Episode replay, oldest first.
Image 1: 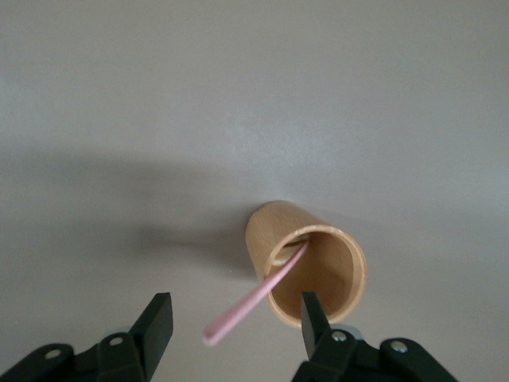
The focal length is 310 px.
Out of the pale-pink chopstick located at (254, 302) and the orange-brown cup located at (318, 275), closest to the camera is the pale-pink chopstick.
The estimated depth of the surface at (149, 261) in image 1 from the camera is 32.9 centimeters.
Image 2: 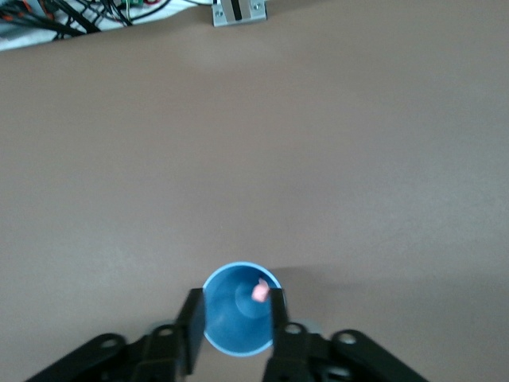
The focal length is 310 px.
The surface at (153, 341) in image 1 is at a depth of 12.7 centimeters.
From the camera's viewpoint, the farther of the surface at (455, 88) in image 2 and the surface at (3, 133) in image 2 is the surface at (3, 133) in image 2.
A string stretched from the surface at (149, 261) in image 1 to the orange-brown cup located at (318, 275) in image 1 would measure 17.9 centimeters.
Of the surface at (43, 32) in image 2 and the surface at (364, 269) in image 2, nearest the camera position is the surface at (364, 269) in image 2.
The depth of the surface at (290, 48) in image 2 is 43.6 centimeters.
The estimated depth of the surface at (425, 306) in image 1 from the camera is 38.0 centimeters.
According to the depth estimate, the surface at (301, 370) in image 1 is 8.7 centimeters from the camera.
